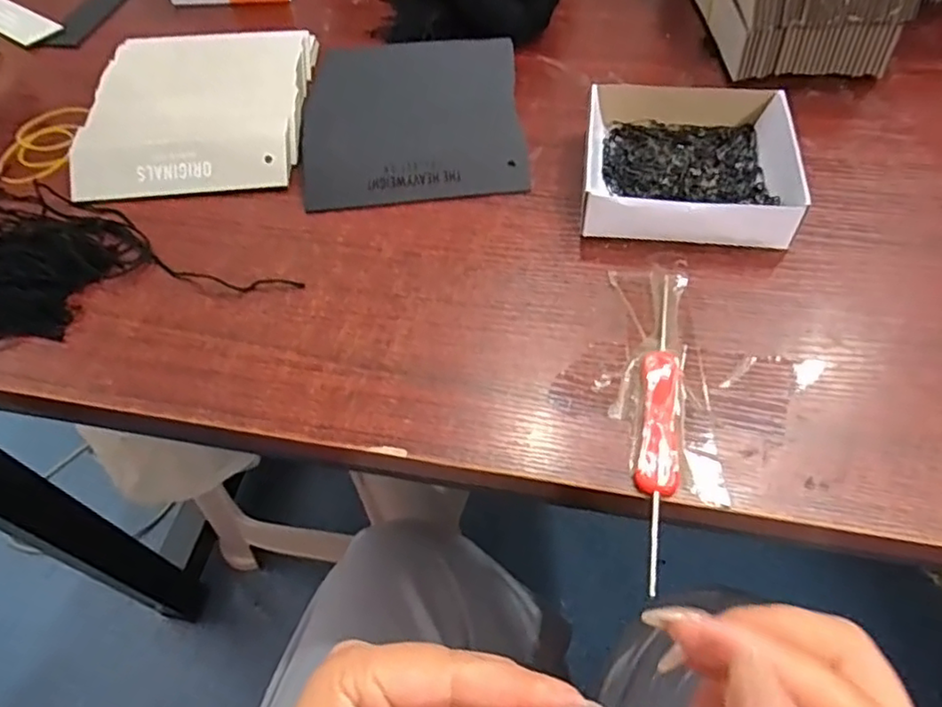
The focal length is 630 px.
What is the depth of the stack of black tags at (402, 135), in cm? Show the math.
Edges: (301, 137), (524, 137)
True span ≈ 13.5 cm
Apparent span = 524 - 301 = 223 px
Depth = focal length · true span / apparent span = 630 · 13.5 / 223 = 38.1 cm
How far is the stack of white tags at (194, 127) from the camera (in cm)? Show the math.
Edges: (76, 133), (301, 119)
True span ≈ 14.2 cm
Apparent span = √((301 - 76)² + (133 - 119)²) = 225 px
Depth = focal length · true span / apparent span = 630 · 14.2 / 225 = 39.8 cm
